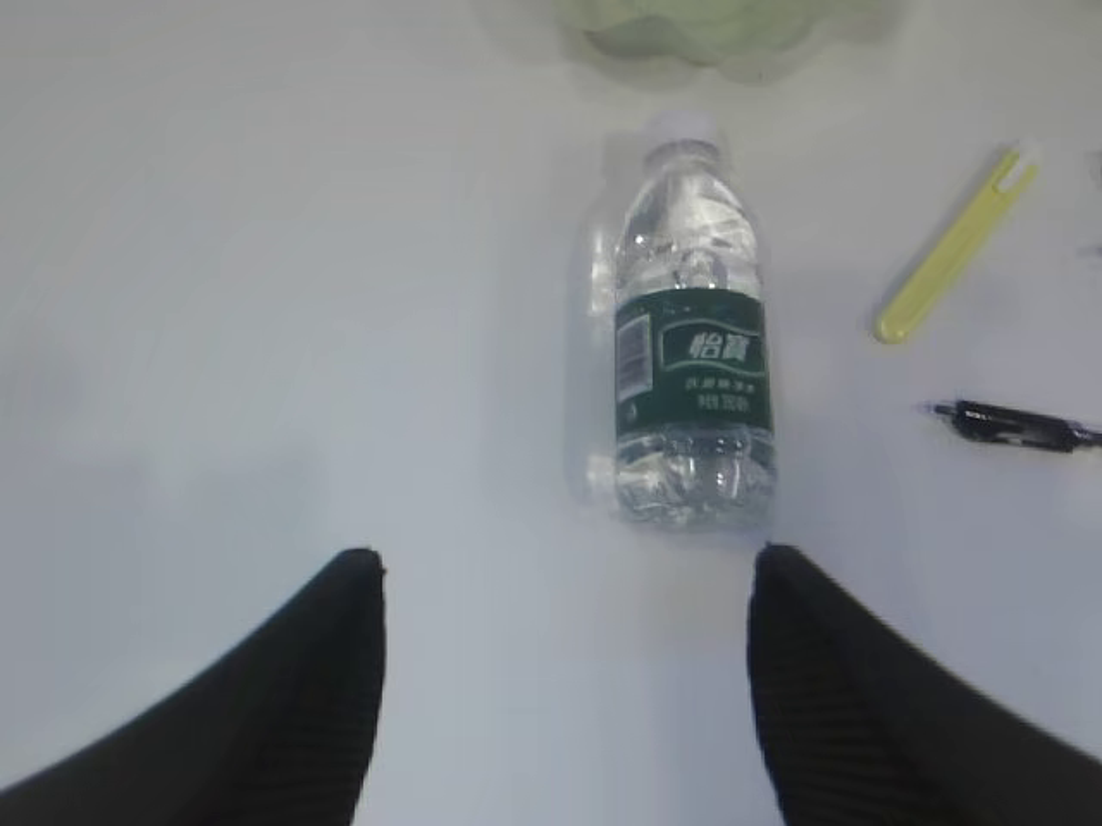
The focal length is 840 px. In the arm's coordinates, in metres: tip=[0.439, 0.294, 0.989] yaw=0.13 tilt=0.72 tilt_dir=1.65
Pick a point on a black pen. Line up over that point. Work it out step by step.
Black pen: pixel (982, 422)
Where the gripper would land: (533, 662)
Gap right in the picture ≈ 0.185 m
Gap up in the picture ≈ 0.098 m
Picture right, in the arm's axes = (cos(yaw), sin(yaw)) = (cos(0.13), sin(0.13)) = (0.992, 0.130)
Picture up, in the arm's axes = (-sin(yaw), cos(yaw)) = (-0.130, 0.992)
Move = gap right × picture right + gap up × picture up = 0.185 × (0.992, 0.130) + 0.098 × (-0.130, 0.992) = (0.171, 0.121) m
Goal = tip + move = (0.439, 0.294) + (0.171, 0.121) = (0.610, 0.415) m
Distance to move = √(0.171² + 0.121²) = 0.209 m
Already lined up (within 0.02 m)? 0.209 ≥ 0.02, so no
